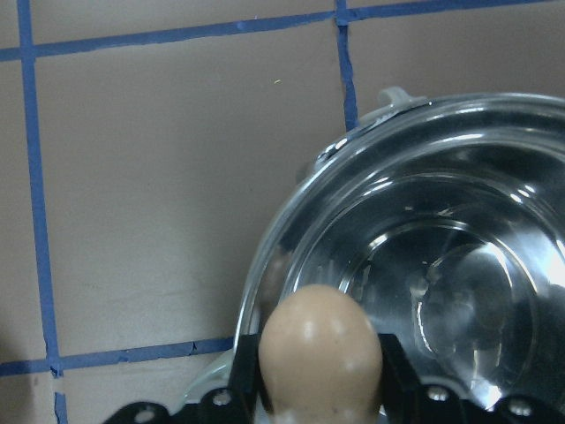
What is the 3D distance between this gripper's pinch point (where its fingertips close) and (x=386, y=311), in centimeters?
12.0

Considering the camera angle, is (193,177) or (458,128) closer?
(458,128)

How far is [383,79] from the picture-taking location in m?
0.310

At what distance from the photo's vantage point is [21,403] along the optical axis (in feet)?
0.992

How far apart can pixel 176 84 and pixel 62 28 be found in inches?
3.87

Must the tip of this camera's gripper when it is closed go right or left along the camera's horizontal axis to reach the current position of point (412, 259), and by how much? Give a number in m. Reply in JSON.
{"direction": "right", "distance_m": 0.070}

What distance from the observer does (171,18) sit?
1.022 feet

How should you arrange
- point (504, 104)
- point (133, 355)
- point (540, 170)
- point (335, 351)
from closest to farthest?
point (335, 351), point (504, 104), point (540, 170), point (133, 355)

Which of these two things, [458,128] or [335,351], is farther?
[458,128]

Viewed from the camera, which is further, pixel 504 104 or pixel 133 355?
pixel 133 355

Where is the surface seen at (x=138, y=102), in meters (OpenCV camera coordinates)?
(-0.112, -0.083, 0.309)

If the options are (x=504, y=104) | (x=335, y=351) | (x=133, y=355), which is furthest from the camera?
(x=133, y=355)

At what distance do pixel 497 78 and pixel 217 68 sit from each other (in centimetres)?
21.2

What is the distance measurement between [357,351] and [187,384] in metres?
0.209

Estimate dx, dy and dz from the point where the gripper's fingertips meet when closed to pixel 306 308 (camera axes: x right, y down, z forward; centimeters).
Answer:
(-0.5, -2.5, -1.9)

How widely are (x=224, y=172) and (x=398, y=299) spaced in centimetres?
15.4

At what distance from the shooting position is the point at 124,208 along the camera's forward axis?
1.007ft

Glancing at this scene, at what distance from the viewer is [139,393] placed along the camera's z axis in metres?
0.302

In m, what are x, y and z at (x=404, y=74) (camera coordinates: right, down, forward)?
(0.090, -0.104, 0.310)

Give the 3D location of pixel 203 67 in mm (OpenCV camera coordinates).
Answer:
(-63, -109, 310)

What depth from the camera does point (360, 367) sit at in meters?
0.134

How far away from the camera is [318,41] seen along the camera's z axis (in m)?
0.311

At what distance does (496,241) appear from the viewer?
25.9 cm

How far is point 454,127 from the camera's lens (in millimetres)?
197

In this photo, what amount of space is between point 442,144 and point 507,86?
0.150 m

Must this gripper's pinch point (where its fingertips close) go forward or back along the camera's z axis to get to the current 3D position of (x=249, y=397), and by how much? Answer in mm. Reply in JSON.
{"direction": "back", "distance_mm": 41}
